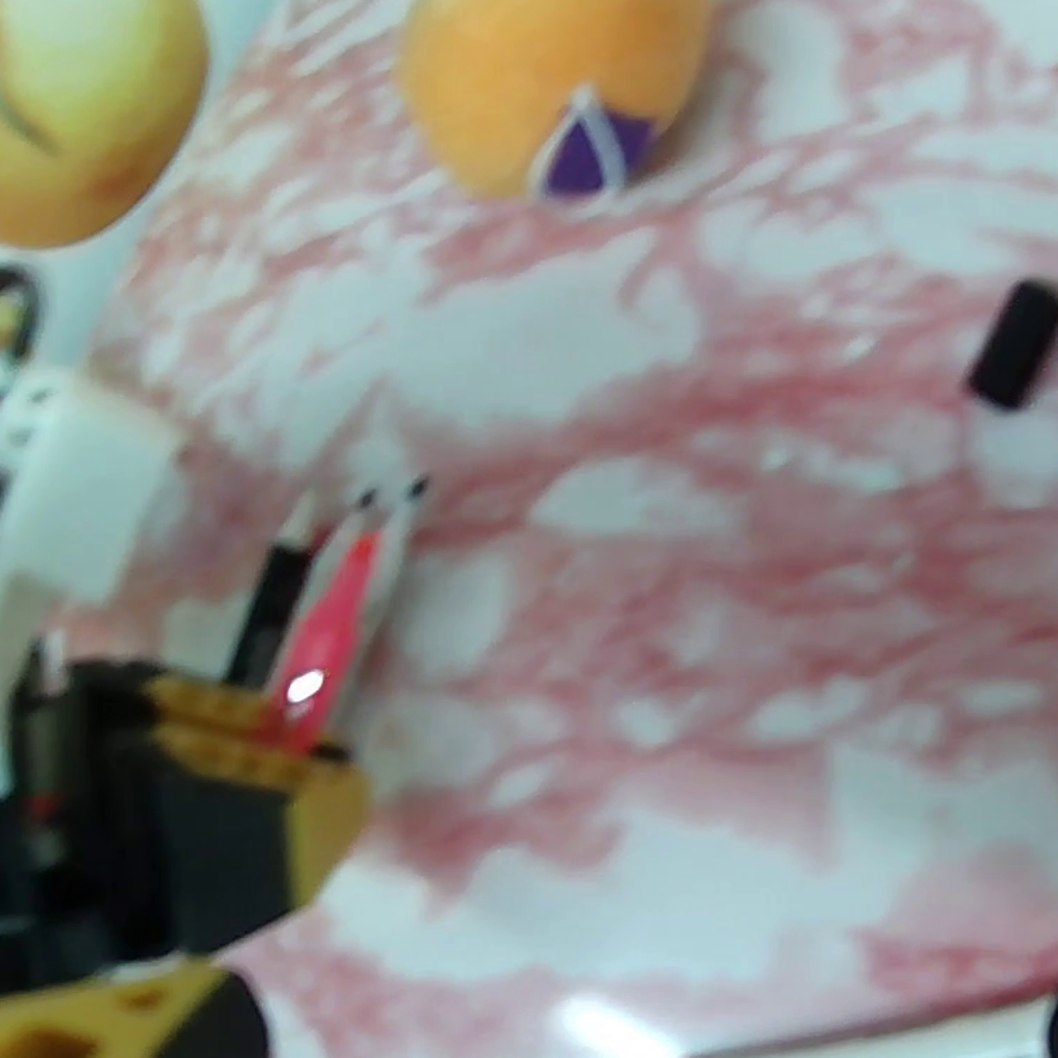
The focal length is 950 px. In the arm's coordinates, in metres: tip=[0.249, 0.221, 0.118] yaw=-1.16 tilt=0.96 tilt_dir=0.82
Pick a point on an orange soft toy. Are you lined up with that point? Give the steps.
Orange soft toy: at (554, 44)
Going straight down, the gripper lands at: (938, 976)
Error right in the image ≈ -0.054 m
Error up in the image ≈ 0.233 m
Image right, in the arm's axes = (cos(yaw), sin(yaw)) = (cos(-1.16), sin(-1.16)) = (0.399, -0.917)
Image up, in the arm's axes = (-sin(yaw), cos(yaw)) = (0.917, 0.399)
Move = error right · image right + error up · image up = -0.054 · (0.399, -0.917) + 0.233 · (0.917, 0.399) = (0.192, 0.142) m
New position = tip + move = (0.249, 0.221) + (0.192, 0.142) = (0.441, 0.363) m
Distance to move = √(0.192² + 0.142²) = 0.239 m
Lined up (within 0.02 m)? 0.239 ≥ 0.02, so no
